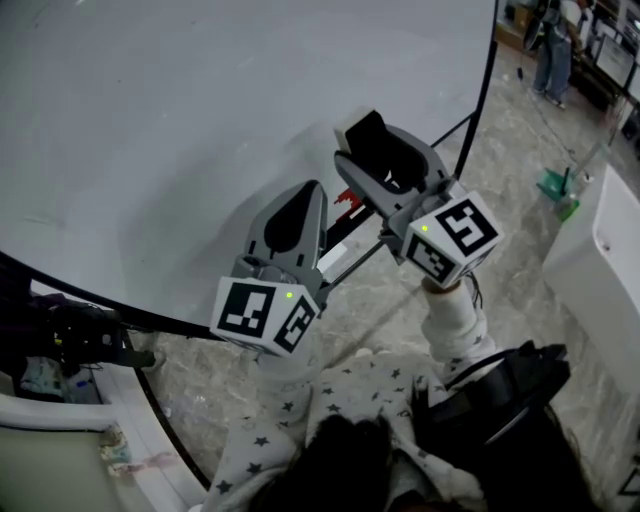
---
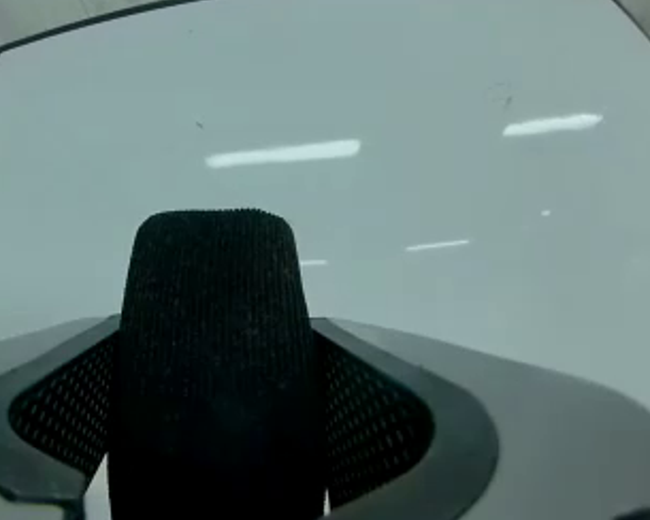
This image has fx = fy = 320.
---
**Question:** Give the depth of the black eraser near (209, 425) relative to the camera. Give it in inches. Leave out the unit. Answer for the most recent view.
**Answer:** 3.5

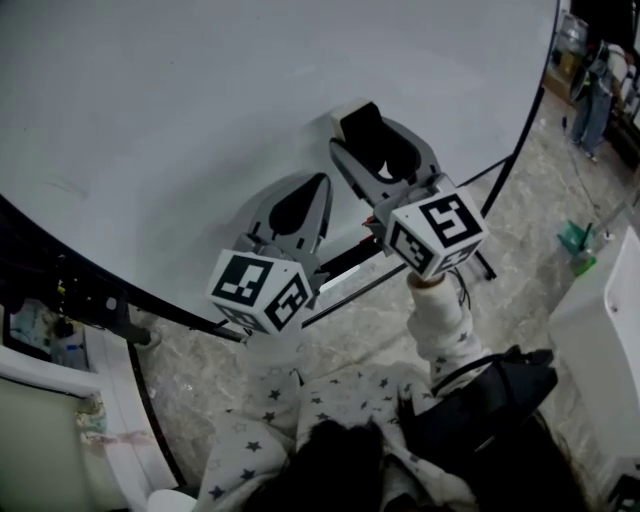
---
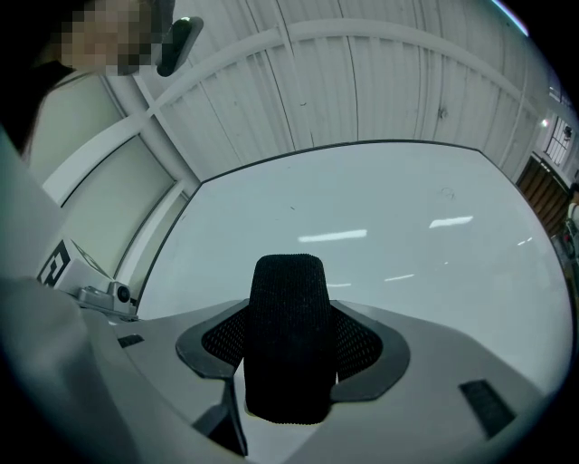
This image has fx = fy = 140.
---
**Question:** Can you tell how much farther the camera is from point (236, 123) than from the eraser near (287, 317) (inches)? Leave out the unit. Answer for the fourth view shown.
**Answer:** 41.3

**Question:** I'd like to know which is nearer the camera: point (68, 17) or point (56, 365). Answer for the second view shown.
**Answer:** point (56, 365)

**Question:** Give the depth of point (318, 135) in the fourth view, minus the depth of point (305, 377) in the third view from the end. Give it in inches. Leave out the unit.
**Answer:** 43.7

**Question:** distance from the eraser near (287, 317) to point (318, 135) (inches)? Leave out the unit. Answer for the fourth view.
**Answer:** 61.0

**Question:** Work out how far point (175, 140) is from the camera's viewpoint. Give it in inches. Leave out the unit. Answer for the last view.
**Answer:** 46.7

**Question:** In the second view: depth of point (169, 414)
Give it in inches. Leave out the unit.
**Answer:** 3.4

